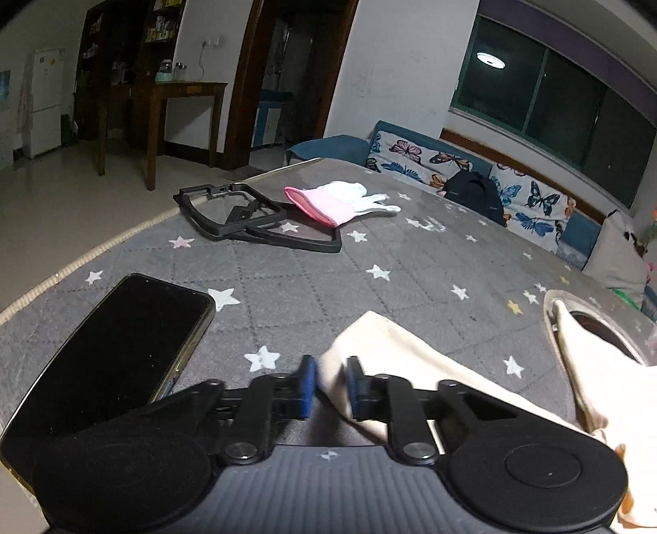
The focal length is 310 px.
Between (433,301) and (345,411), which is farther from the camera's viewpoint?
(433,301)

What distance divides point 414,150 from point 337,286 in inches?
67.24

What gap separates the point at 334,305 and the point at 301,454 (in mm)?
176

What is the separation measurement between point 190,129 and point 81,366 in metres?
2.91

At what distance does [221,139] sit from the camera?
2.31 m

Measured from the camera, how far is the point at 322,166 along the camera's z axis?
0.56 meters

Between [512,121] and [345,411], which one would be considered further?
[512,121]

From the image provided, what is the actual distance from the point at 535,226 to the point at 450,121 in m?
1.18

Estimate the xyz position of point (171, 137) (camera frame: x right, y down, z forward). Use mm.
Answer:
(-1555, -1472, 2425)

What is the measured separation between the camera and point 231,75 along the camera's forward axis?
6.461 ft

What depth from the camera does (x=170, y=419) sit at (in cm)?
7.0

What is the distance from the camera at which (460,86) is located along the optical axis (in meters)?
2.05

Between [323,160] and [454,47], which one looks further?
[454,47]

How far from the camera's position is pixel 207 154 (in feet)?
7.91

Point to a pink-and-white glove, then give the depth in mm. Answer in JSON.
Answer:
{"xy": [337, 201], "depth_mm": 357}

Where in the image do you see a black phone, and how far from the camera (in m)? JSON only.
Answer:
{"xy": [115, 353], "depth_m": 0.137}

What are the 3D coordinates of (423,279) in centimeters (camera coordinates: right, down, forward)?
(9.4, -0.9, 29.8)

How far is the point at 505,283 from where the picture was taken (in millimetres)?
344

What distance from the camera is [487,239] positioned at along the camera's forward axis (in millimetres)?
463
